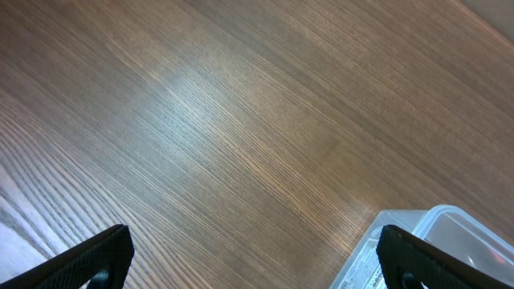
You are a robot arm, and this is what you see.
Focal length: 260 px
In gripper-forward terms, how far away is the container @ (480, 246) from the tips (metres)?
0.159

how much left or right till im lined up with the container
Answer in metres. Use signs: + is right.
0.273

